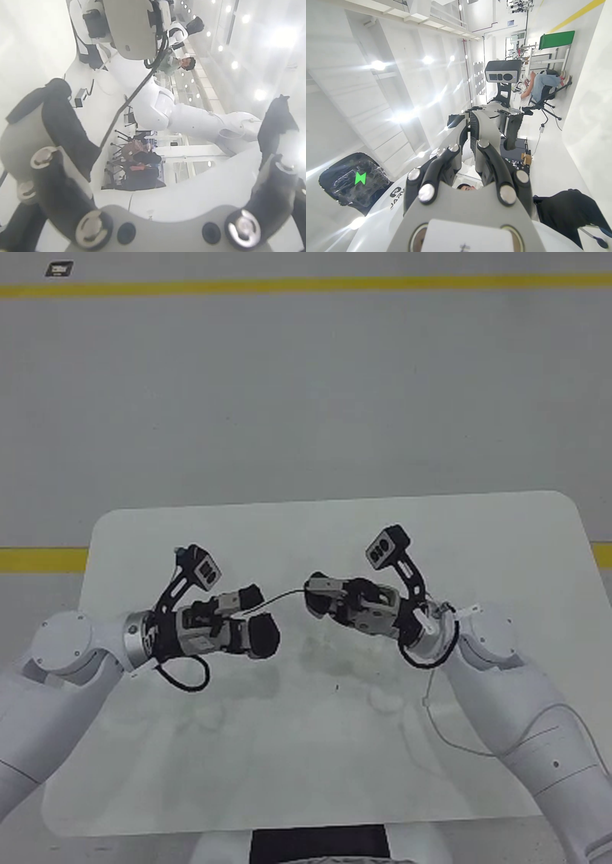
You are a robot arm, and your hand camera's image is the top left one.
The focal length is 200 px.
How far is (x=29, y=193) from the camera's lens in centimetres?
8.7

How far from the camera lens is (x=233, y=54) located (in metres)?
6.111

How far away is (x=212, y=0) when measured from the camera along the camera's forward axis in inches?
250.33

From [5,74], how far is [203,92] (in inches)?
273.44

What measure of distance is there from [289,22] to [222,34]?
2.639 meters

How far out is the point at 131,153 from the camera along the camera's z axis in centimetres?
434.2

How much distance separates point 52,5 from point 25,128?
58.7cm

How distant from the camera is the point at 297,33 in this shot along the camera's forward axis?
3.975 metres

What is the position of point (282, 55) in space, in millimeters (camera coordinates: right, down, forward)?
(3334, -1818, 4479)

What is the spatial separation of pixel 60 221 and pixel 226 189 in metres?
0.372

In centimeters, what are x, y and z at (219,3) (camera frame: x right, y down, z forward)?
(241.6, -447.5, 627.5)

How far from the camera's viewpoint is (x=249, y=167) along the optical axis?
0.406 metres

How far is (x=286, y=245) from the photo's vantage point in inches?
11.93

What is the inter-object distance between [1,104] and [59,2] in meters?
0.369

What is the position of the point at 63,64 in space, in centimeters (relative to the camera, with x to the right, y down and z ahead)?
(-26.5, -19.3, 60.2)

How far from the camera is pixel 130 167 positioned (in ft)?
13.947

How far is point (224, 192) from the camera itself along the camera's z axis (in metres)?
0.392
